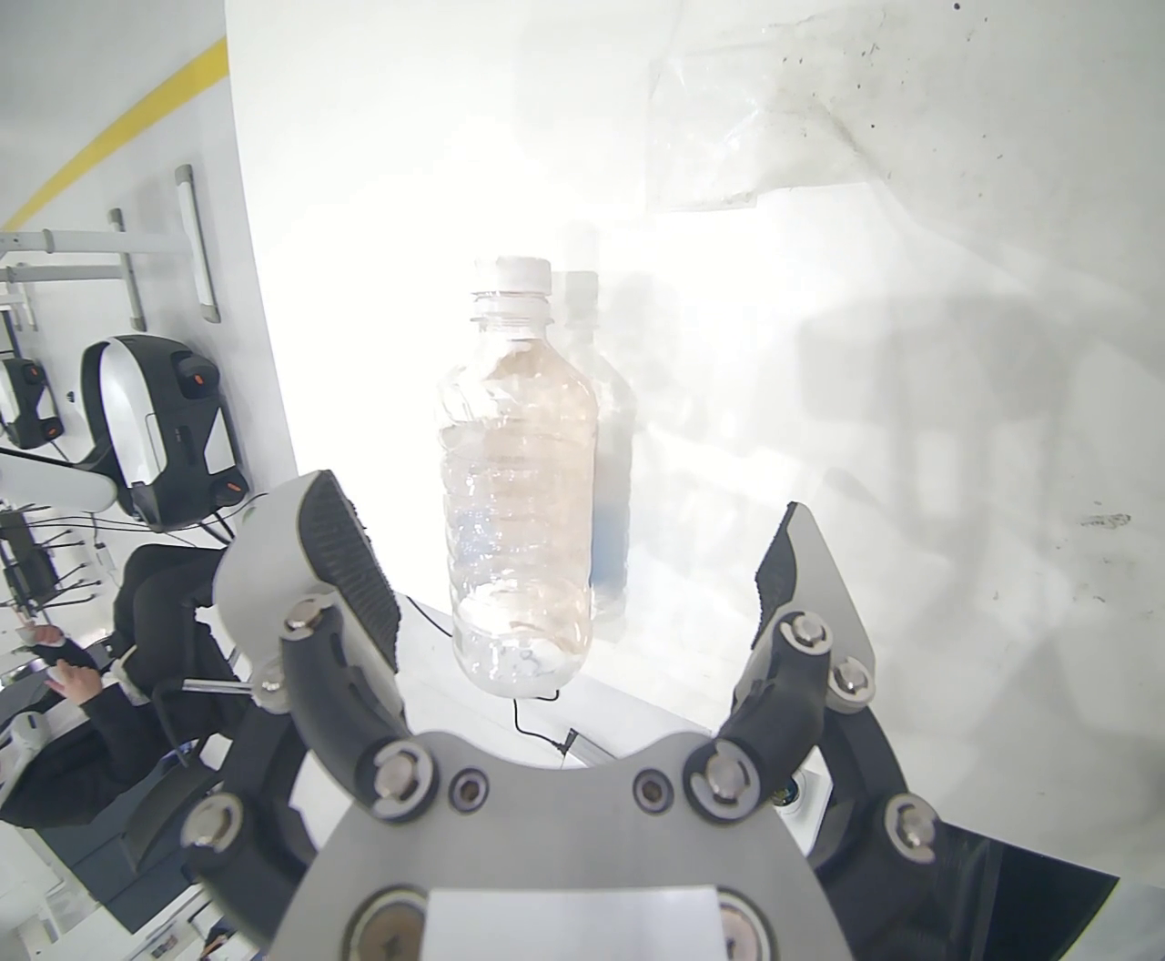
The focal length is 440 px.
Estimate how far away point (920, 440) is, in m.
0.137
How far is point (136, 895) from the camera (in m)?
2.599
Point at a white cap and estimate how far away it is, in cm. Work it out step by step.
Location: (503, 275)
Endpoints: (477, 274), (550, 277)
Span in pixels = √((550 − 477)² + (277 − 274)²) = 73 px
Real span ≈ 2.6 cm
Distance from the camera = focal length × real span ÷ span in pixels = 440 × 2.6 ÷ 73 = 15.7 cm
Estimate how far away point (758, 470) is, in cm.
16.7
